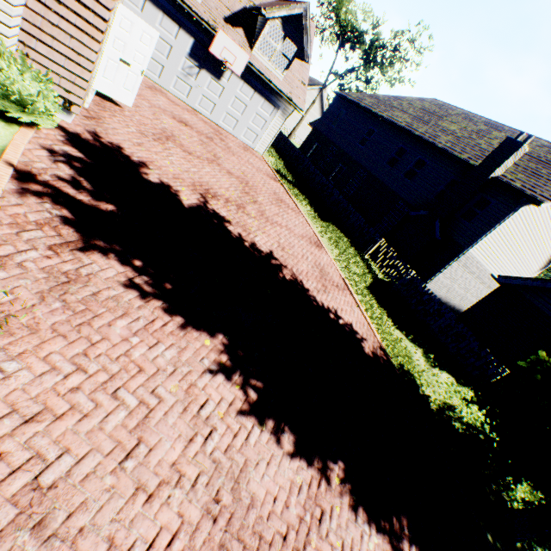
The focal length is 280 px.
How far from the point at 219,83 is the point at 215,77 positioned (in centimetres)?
30

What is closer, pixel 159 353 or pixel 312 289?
pixel 159 353

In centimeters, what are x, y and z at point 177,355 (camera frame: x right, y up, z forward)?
(-154, -127, 434)

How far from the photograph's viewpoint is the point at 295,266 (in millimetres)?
9117

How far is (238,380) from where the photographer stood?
4797 millimetres

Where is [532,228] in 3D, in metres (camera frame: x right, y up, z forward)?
(14.12, 2.58, 15.14)

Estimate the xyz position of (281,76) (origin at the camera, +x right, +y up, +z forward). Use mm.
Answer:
(359, 11089, 15328)

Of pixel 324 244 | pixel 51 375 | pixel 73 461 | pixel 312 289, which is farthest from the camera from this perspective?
pixel 324 244

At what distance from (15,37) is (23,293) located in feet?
16.4

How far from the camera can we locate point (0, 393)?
9.27 ft

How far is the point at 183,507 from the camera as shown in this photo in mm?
3219

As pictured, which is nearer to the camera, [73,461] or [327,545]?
[73,461]

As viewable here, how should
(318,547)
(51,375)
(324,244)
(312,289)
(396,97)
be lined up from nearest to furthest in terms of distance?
(51,375) < (318,547) < (312,289) < (324,244) < (396,97)

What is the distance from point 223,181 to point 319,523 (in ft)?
31.7

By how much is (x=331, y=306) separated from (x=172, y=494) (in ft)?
21.7

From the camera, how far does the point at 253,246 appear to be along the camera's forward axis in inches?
320

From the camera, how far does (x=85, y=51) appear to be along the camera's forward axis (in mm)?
5535

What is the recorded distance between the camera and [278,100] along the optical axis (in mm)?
15922

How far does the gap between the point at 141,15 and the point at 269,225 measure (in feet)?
36.6

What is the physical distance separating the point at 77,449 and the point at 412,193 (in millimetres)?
19906

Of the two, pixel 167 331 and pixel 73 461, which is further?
pixel 167 331

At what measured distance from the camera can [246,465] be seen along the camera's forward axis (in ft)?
13.1

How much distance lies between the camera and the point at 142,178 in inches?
265
